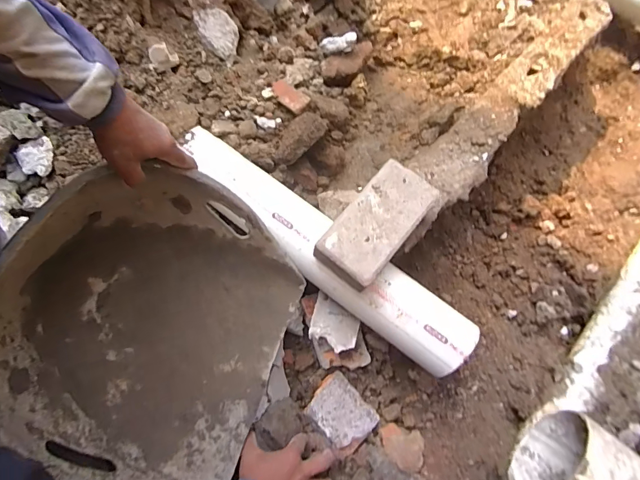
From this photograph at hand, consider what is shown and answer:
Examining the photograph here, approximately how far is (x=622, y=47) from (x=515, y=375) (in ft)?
3.58

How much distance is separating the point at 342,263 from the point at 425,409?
1.206 feet

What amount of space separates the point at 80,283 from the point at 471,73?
0.89 m

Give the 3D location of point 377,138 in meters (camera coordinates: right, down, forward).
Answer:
(0.124, -0.223, 0.836)

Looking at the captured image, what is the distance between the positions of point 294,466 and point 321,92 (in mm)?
723

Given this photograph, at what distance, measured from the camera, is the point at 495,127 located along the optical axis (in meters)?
0.78

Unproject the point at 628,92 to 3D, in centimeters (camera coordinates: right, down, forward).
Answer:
(92.8, -44.7, 118.9)

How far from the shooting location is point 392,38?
93.6 cm

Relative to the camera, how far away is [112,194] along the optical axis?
49.2 centimetres

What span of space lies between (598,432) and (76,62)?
2.025 feet

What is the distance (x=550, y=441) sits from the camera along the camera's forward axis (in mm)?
473

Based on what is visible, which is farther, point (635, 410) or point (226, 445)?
point (635, 410)

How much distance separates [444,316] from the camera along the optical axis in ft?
2.13

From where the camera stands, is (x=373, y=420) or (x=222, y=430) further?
(x=373, y=420)

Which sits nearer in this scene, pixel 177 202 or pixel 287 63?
pixel 177 202

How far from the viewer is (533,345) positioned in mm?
821

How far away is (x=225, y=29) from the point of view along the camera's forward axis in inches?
30.53

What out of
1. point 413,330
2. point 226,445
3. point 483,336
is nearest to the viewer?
point 226,445

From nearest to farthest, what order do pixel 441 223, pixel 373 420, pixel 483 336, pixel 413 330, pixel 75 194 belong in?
pixel 75 194
pixel 413 330
pixel 373 420
pixel 483 336
pixel 441 223

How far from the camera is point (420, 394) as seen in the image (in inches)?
29.86

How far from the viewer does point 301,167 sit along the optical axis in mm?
768

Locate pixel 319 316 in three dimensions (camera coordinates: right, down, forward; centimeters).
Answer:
(-0.3, 14.2, 71.3)

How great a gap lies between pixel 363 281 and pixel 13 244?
1.437 ft
